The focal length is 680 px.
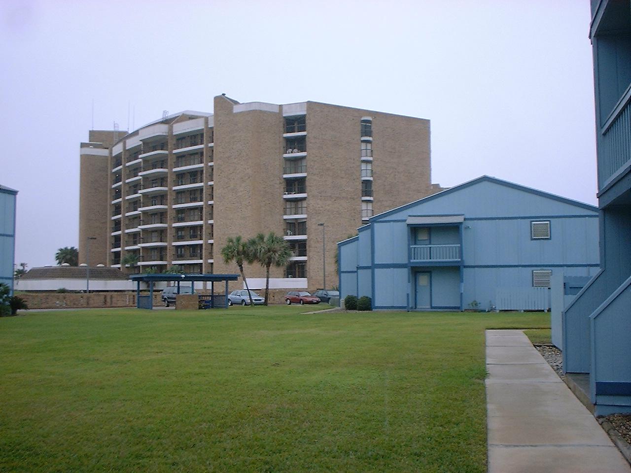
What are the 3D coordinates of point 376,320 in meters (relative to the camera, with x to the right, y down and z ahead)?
(2.73, 3.76, 30.25)

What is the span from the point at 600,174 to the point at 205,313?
3446 centimetres

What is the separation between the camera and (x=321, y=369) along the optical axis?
12.7m

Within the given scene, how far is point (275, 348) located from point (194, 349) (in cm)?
204

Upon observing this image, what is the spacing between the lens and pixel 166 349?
1723 cm

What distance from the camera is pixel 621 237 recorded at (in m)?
10.6

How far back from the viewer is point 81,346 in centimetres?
1834

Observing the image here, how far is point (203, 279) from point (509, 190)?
81.0 ft

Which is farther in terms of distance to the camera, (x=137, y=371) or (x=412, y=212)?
(x=412, y=212)

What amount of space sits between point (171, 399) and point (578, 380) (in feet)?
20.5

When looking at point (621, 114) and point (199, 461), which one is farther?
point (621, 114)

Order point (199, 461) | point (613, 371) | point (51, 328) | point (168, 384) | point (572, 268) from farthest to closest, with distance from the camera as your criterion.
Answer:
point (572, 268) > point (51, 328) > point (168, 384) > point (613, 371) > point (199, 461)

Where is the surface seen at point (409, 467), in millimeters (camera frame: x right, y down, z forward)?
(922, 2268, 6684)

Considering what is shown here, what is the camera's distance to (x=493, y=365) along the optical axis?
13.3 m

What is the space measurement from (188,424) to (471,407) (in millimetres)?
3694

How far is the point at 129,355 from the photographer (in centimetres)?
1577

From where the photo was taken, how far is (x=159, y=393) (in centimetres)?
1048

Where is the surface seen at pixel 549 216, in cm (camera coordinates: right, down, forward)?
(1369, -117, 3975)

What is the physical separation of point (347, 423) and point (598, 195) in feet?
18.2

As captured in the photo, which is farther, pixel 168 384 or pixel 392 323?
pixel 392 323

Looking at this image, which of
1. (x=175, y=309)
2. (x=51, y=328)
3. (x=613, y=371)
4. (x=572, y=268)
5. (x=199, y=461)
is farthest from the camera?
(x=175, y=309)

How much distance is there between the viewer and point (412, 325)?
25.5 metres

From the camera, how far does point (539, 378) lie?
11.8m
